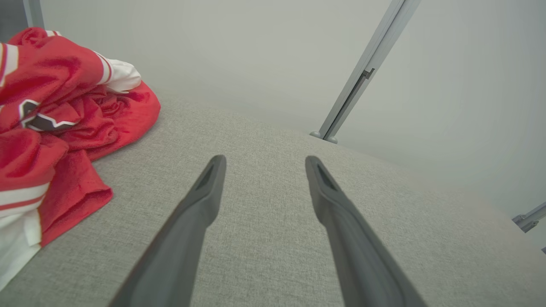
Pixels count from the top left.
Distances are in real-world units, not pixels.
range the spot at 498,199 to the spot at 212,188: 129.2 cm
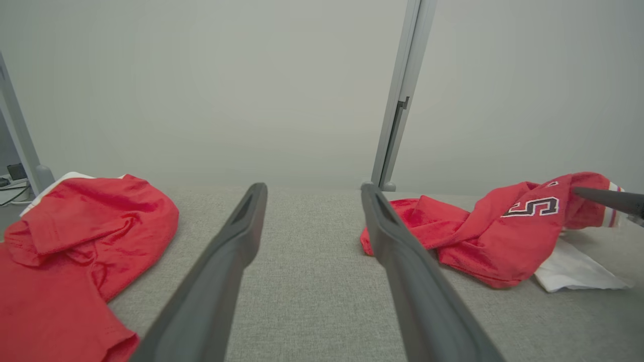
range the spot at 579,70 to the spot at 481,173: 38.3 cm
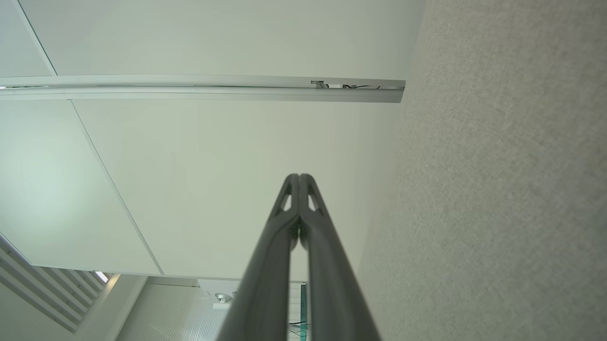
range the spot at 405,273 to the spot at 427,73: 26.2 cm
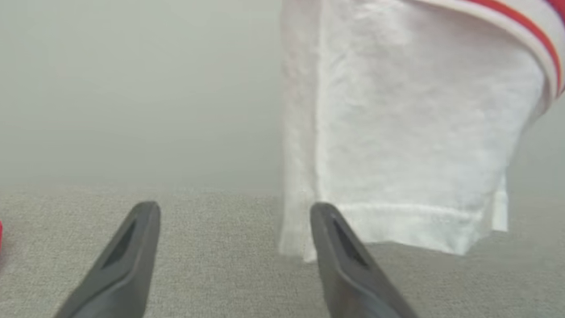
range the spot at 225,226 to the spot at 414,62: 24.2 cm
